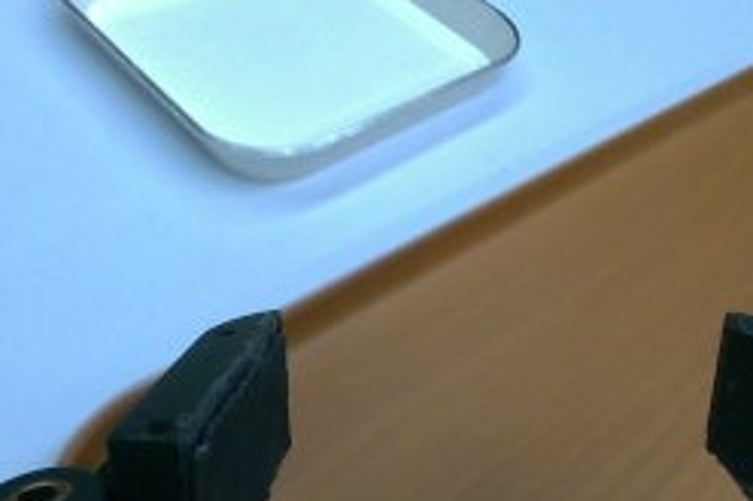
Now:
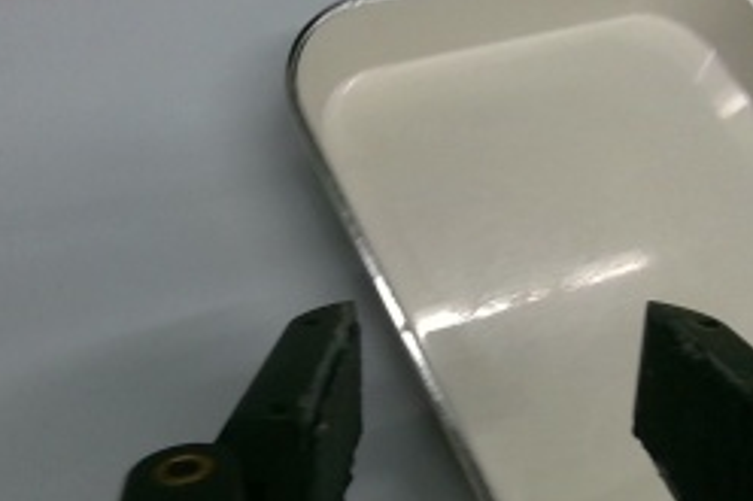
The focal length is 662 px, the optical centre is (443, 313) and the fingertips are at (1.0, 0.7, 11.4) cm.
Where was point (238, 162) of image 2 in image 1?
[38, 39]
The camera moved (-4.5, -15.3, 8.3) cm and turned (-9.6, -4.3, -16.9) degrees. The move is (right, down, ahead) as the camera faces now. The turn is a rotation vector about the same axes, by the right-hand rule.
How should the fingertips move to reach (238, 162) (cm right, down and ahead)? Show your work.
In image 1: (38, 39)
Lens distortion: small
With the camera's turn undone = (38, 39) rotated by (9.6, 4.3, 16.9) degrees = (184, -197)
Shift in y = -197 - 162 = -359 px
Pixels from centre = -197 - 313 = -510 px
Depth = (focal length * move down - pixels from centre * move ahead) / shift = (662 * (-15.3) - (-510) * 8.3) / (-359) = (-10128.6 - (-4233)) / (-359) = -5895.6 / (-359) = 16.4 cm
Right of the camera = (x - centre x) * depth / focal length = (238 - 443) * 16.4 / 662 = -5.1 cm
Down from the camera = (y - centre y) * depth / focal length = (162 - 313) * 16.4 / 662 = -3.7 cm
From the fingertips = (right, down, depth) - fingertips = (-5.1, -3.7, 16.4) - (1.0, 0.7, 11.4) = (-6.1, -4.4, 5.0) cm
Is that point where the fingertips would close? no
